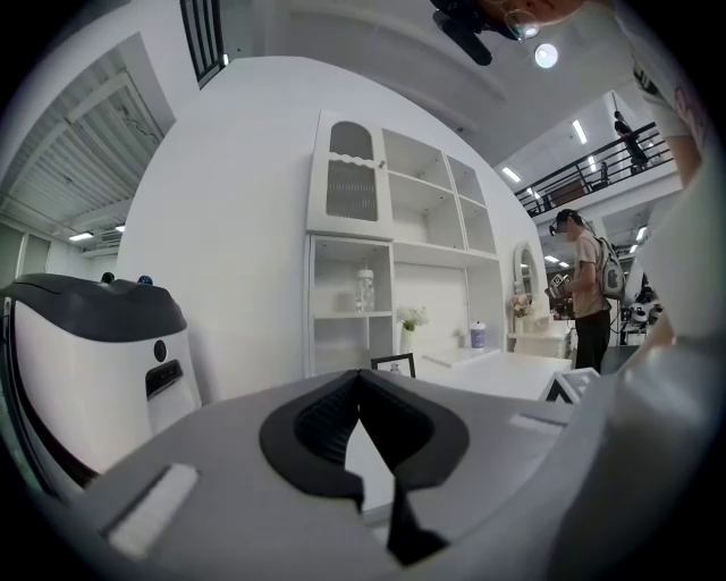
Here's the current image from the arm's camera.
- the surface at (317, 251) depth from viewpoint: 62.6 cm.
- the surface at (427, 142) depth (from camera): 114.2 cm.
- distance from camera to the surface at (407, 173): 98.6 cm.
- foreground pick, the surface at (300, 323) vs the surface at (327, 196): The surface at (327, 196).
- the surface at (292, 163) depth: 75.5 cm.
